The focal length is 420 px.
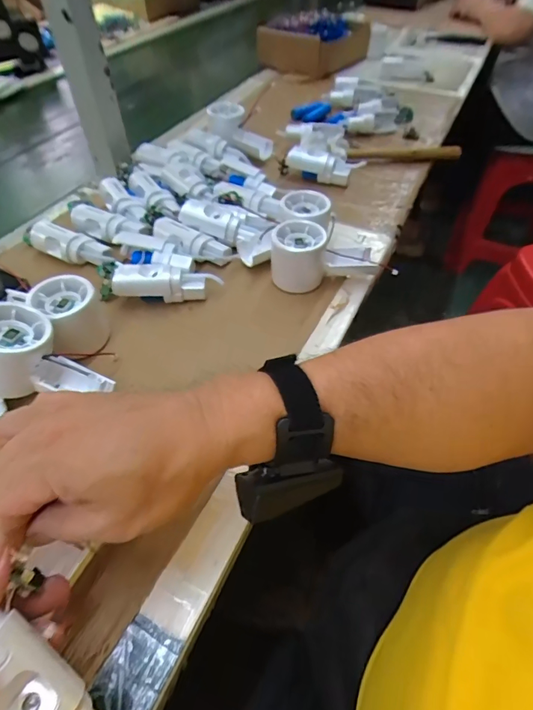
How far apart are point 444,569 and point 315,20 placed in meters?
1.064

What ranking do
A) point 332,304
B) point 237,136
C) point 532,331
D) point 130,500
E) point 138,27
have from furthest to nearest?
point 138,27 → point 237,136 → point 332,304 → point 532,331 → point 130,500

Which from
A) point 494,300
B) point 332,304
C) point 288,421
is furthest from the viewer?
point 494,300

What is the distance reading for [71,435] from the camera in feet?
0.659

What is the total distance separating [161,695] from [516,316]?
32.1 cm

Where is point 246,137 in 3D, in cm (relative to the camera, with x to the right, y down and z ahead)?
(-3.0, -33.4, 64.4)

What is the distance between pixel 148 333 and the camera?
42.2cm

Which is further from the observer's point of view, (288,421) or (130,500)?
(288,421)

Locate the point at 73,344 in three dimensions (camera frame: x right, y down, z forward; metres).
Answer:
(-0.173, -0.009, 0.377)

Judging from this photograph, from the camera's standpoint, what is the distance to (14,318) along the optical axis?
1.130 ft

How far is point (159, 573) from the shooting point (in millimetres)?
282

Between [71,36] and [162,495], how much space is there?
1.821 ft

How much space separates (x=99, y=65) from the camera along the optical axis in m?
0.527

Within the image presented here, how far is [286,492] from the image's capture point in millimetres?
271

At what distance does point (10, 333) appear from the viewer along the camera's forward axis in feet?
1.096

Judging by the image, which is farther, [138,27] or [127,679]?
[138,27]

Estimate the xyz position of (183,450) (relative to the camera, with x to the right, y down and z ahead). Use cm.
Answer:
(-4.3, 4.9, 21.8)

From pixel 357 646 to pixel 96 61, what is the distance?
69.8 centimetres

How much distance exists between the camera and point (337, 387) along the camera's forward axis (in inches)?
9.76

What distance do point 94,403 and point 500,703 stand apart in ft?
0.838

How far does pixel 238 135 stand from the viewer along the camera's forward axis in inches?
25.59

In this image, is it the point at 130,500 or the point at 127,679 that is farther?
the point at 127,679

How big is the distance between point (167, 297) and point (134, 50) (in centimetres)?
117.8
